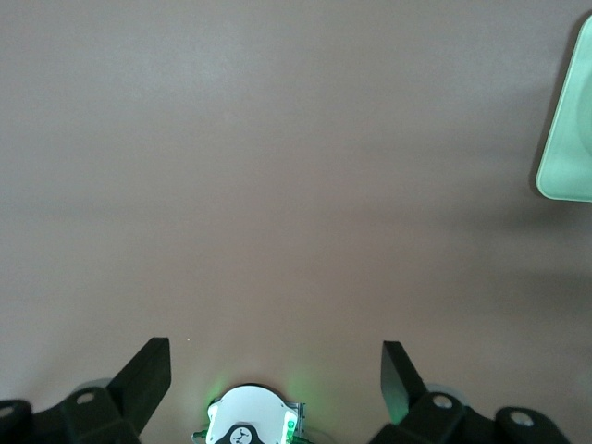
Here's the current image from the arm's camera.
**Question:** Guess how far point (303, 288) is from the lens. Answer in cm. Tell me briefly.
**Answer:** Approximately 64.2 cm.

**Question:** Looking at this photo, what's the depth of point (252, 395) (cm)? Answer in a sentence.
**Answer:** It's 70.9 cm away.

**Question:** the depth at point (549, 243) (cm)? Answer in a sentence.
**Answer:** The depth is 58.6 cm.

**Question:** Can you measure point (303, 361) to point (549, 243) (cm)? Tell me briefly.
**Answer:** Estimated: 47.8 cm.

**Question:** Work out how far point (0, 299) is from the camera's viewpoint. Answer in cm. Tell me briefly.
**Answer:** Around 69.5 cm.

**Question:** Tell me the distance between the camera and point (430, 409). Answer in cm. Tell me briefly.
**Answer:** Depth: 10.3 cm.

